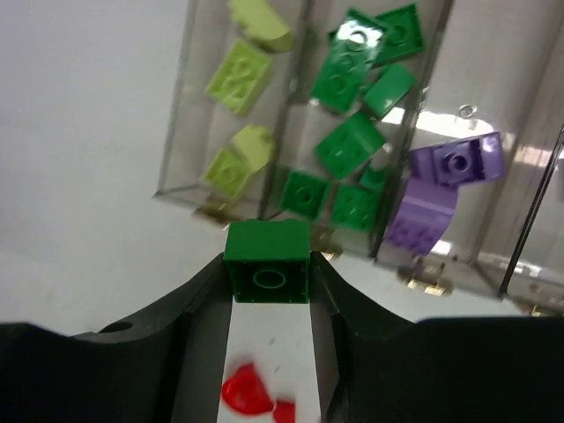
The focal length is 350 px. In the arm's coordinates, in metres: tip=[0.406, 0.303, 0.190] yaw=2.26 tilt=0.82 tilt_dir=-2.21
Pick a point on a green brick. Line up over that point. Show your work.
Green brick: at (267, 263)
Going straight down, the gripper lands at: (271, 258)
Offset right in the picture ≈ 0.002 m
Offset up in the picture ≈ 0.001 m
Picture right, in the arm's axes = (cos(yaw), sin(yaw)) = (cos(2.26), sin(2.26)) = (-0.636, 0.772)
Picture up, in the arm's axes = (-sin(yaw), cos(yaw)) = (-0.772, -0.636)
Move = offset right × picture right + offset up × picture up = 0.002 × (-0.636, 0.772) + 0.001 × (-0.772, -0.636) = (-0.002, 0.001) m
Target = tip + move = (0.406, 0.303) + (-0.002, 0.001) = (0.404, 0.304) m
Length of the move = √((-0.002)² + 0.001²) = 0.002 m
Lined up before the move (within 0.02 m)? 0.002 < 0.02, so yes
